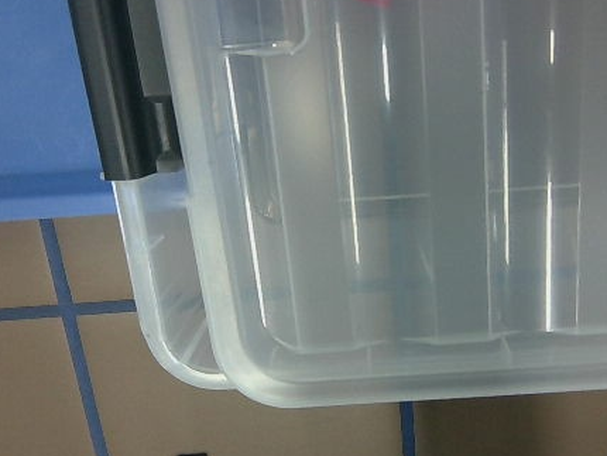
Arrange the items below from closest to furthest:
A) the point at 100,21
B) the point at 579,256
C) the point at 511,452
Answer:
the point at 100,21 < the point at 579,256 < the point at 511,452

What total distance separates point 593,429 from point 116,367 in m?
0.365

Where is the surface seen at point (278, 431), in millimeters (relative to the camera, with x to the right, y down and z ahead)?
(-19, 157, 507)

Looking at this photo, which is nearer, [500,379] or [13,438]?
[500,379]

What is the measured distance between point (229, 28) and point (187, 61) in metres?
0.021

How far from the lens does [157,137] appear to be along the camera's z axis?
26.6 cm

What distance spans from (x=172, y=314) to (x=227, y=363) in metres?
0.033

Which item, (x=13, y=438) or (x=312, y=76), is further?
(x=13, y=438)

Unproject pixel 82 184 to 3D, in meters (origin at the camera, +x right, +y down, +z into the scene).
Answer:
(-0.144, -0.029, 0.441)

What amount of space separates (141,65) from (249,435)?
1.107 feet

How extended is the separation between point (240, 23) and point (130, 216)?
90mm

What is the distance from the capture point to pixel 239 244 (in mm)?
280

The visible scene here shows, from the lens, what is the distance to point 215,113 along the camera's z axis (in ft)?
0.856

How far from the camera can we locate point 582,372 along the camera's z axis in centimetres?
27.3

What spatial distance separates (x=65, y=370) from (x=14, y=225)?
116 millimetres

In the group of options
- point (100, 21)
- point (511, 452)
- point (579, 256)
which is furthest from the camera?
point (511, 452)

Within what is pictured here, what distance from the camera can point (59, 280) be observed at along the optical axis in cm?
47.8

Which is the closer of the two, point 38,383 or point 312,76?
point 312,76

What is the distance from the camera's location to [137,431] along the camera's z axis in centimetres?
51.6

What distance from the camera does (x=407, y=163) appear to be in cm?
27.3

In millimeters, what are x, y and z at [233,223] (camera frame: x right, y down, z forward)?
(-29, -2, 277)

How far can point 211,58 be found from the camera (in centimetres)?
25.5

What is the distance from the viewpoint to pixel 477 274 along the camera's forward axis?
0.281 m
